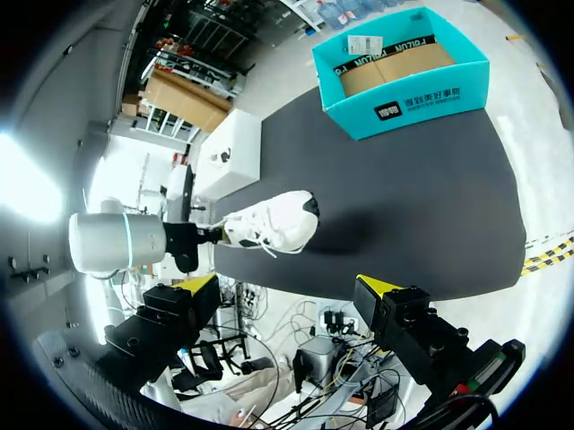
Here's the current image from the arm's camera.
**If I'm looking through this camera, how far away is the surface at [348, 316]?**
39.9 in

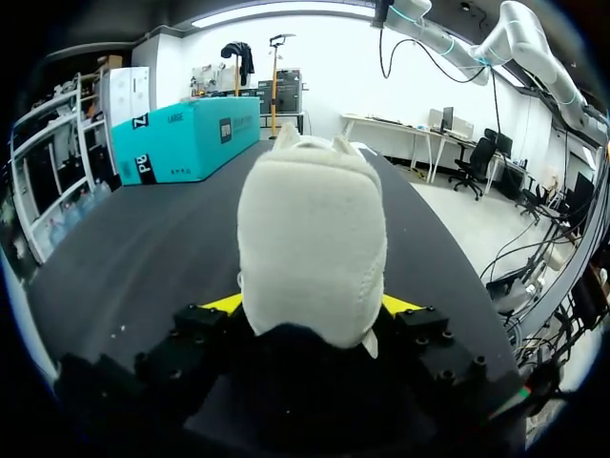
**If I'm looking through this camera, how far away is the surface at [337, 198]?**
2.0 in

